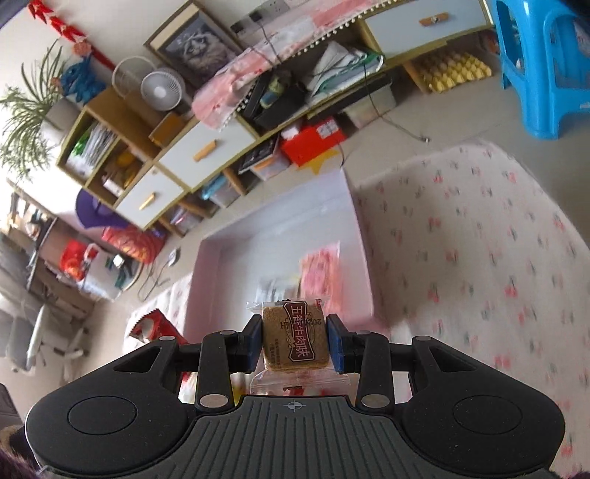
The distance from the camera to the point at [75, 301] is 73 inches.
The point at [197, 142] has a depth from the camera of 36 inches.
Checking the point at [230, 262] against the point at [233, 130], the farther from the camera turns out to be the point at [233, 130].
